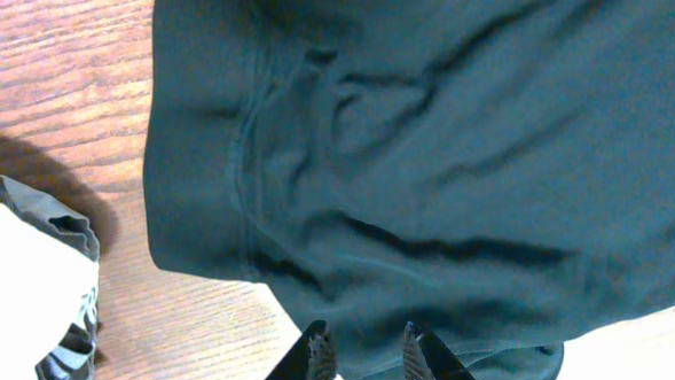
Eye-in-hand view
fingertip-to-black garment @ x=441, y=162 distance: 19.5 centimetres.
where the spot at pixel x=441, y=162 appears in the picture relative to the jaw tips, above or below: Above.
